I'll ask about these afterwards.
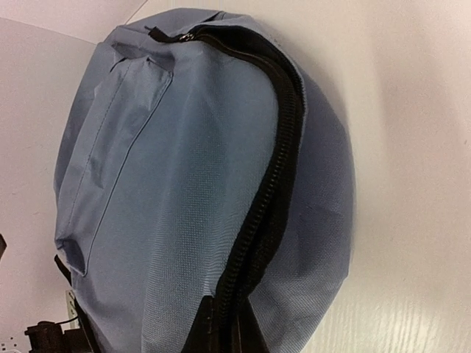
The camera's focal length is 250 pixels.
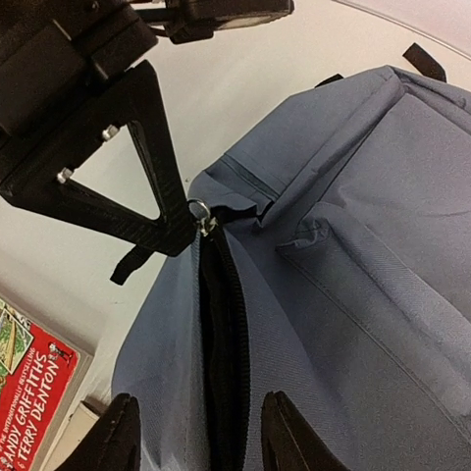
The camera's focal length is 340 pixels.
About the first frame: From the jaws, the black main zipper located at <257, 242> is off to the right as seen in the photo.
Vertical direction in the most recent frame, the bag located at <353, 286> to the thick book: down.
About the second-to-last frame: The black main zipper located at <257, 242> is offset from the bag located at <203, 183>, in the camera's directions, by 3 cm to the right, 3 cm down and 4 cm back.
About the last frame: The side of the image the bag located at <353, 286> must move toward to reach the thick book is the left.
